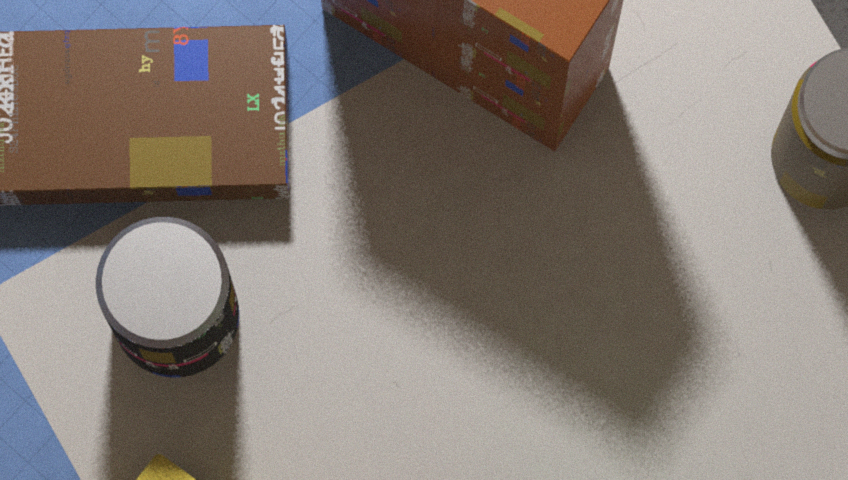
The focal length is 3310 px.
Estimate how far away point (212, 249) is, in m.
1.828
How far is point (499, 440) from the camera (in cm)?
191.7
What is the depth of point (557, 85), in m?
1.805
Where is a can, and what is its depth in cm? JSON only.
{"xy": [168, 296], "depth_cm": 182.3}
